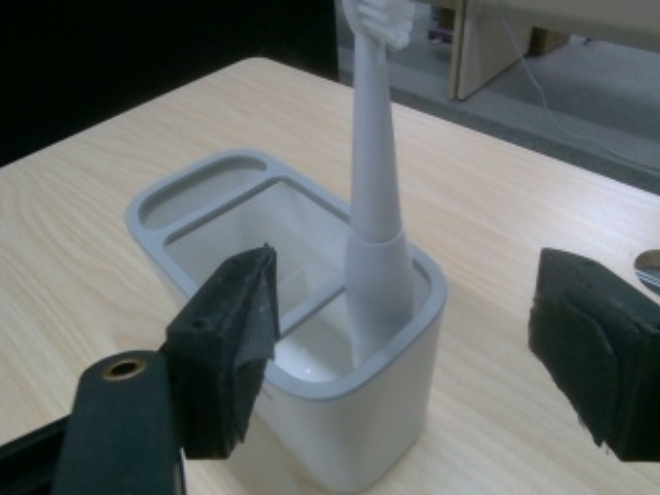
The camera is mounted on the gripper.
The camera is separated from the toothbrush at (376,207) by 0.132 metres.
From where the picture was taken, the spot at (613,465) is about 0.217 metres away.
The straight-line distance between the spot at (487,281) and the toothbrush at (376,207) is 0.203 metres.
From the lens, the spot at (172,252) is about 0.200 metres away.
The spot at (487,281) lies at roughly 0.307 metres from the camera.
